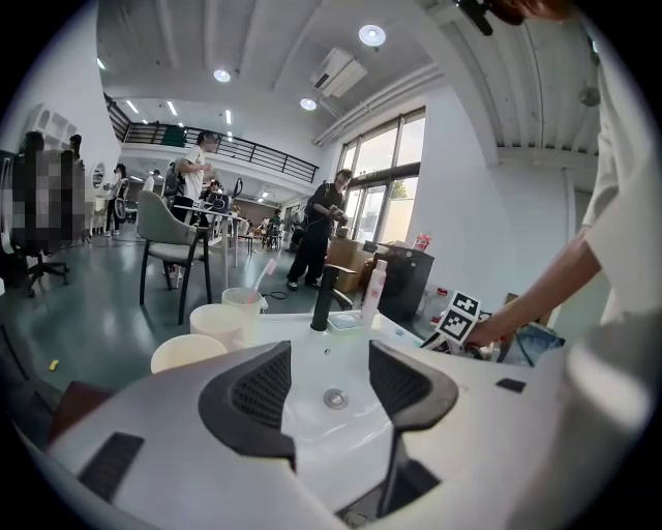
does the spot at (x=210, y=332) sit closer to the lens than the spot at (x=296, y=183) does
yep
does the spot at (x=191, y=252) sit closer to the lens than the spot at (x=247, y=333) does
nope
does the spot at (x=354, y=231) sit closer to the lens than the spot at (x=395, y=181) does
nope
For this image, is the spot at (x=328, y=340) less than 30 cm away from the camera?
nope
I'm wondering how far the spot at (x=247, y=333) is from the spot at (x=210, y=332). Reply in plain English.
The spot at (x=210, y=332) and the spot at (x=247, y=333) are 8.6 cm apart.
